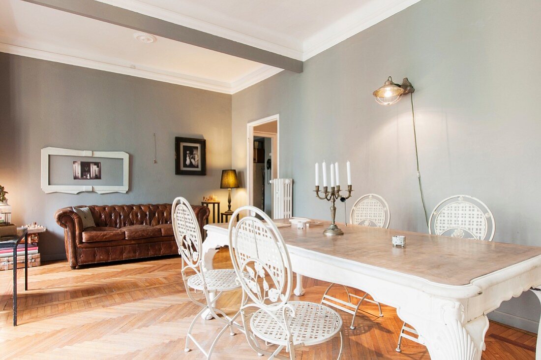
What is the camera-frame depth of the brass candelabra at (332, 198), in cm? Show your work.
Opposite edges: (335, 186), (335, 235)
Physical span across the view ≈ 33.3 cm
Apparent span = 235 − 186 = 49 px
Focal length ≈ 330 px
Depth = focal length × physical span ÷ apparent span = 330 × 33.3 ÷ 49 = 224.3 cm
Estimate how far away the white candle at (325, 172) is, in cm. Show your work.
Opposite edges: (324, 161), (325, 187)
Physical span across the view ≈ 17.1 cm
Apparent span = √((325 − 324)² + (187 − 161)²) = 26 px
Depth = focal length × physical span ÷ apparent span = 330 × 17.1 ÷ 26 = 217.0 cm
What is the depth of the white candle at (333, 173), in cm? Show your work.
Opposite edges: (332, 163), (332, 187)
Physical span across the view ≈ 16.1 cm
Apparent span = 187 − 163 = 24 px
Depth = focal length × physical span ÷ apparent span = 330 × 16.1 ÷ 24 = 221.4 cm
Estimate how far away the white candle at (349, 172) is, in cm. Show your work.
Opposite edges: (347, 160), (349, 186)
Physical span across the view ≈ 17.2 cm
Apparent span = √((349 − 347)² + (186 − 160)²) = 26 px
Depth = focal length × physical span ÷ apparent span = 330 × 17.2 ÷ 26 = 218.3 cm
